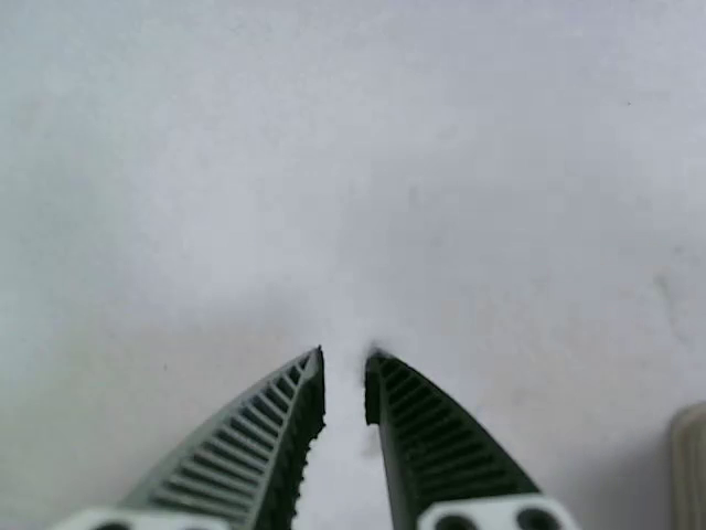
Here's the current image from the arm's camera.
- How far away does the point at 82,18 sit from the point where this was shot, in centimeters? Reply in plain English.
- From the viewpoint of this photo, the point at 82,18 is 20.0 cm away.
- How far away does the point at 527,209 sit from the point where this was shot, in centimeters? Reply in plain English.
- From the viewpoint of this photo, the point at 527,209 is 18.3 cm away.
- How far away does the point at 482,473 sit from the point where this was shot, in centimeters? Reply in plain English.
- From the viewpoint of this photo, the point at 482,473 is 8.4 cm away.
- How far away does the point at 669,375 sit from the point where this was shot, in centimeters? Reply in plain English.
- From the viewpoint of this photo, the point at 669,375 is 16.8 cm away.
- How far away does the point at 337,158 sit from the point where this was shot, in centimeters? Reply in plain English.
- From the viewpoint of this photo, the point at 337,158 is 18.5 cm away.
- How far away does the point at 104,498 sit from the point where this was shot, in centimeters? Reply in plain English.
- From the viewpoint of this photo, the point at 104,498 is 15.0 cm away.
